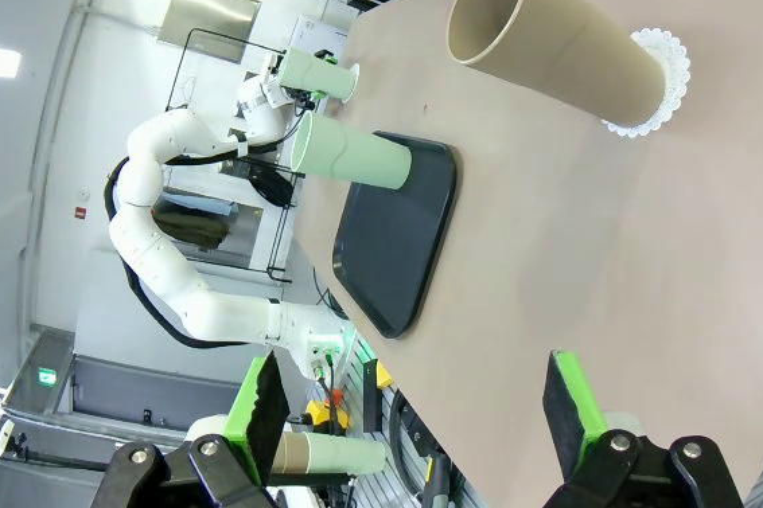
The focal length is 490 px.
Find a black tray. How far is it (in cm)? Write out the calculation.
Position in the image: (392, 230)
Edge pixels: (366, 314), (418, 138)
Span in pixels = √((418 − 366)² + (314 − 138)²) = 184 px
Actual span ≈ 26.3 cm
Depth = focal length × actual span / span in pixels = 490 × 26.3 / 184 = 70.0 cm
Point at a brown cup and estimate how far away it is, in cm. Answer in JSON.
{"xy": [520, 28], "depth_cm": 26.2}
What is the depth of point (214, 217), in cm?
409.8
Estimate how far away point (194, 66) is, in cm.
382.2
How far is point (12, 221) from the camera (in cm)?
289.6
